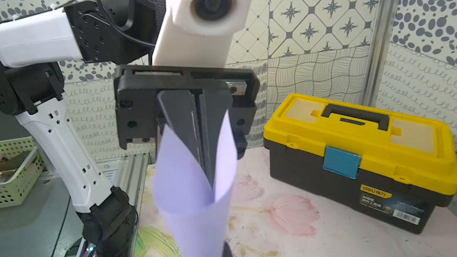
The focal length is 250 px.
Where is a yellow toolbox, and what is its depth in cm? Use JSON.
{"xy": [373, 159], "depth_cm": 49.2}
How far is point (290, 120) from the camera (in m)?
0.593
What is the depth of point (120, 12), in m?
0.247
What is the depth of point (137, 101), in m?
0.157
